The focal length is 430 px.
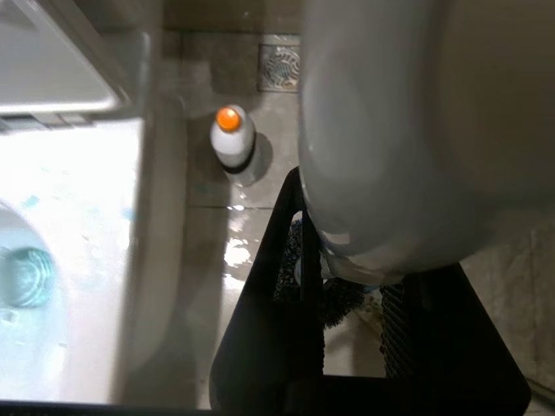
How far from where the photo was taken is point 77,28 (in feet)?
0.97

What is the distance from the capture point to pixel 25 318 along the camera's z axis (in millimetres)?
584

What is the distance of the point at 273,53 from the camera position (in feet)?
2.81

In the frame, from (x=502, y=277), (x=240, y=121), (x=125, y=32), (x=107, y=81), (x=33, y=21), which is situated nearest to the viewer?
(x=33, y=21)

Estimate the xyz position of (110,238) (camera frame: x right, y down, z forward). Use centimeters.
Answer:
(-15.5, 2.8, 41.0)

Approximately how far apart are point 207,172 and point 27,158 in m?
0.43

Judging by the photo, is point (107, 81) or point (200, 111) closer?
point (107, 81)

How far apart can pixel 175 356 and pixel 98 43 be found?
61.5cm

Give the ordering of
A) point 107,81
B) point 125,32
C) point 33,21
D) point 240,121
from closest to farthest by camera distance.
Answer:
point 33,21 < point 107,81 < point 125,32 < point 240,121

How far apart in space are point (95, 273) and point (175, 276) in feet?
1.29

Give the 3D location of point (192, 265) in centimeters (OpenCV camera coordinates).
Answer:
(-15.8, 10.5, 81.3)

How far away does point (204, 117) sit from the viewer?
33.17 inches

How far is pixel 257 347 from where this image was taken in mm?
75

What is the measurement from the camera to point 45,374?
0.54 metres

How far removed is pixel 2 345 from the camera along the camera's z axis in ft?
1.86

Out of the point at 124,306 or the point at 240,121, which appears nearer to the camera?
the point at 124,306

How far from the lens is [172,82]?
2.783 ft

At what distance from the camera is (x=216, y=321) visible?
0.80 m

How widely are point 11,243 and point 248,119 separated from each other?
1.133 ft

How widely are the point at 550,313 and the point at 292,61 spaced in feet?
2.29

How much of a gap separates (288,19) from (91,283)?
0.61 meters

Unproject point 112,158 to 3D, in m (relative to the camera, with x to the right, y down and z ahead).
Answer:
(-0.156, -0.047, 0.416)
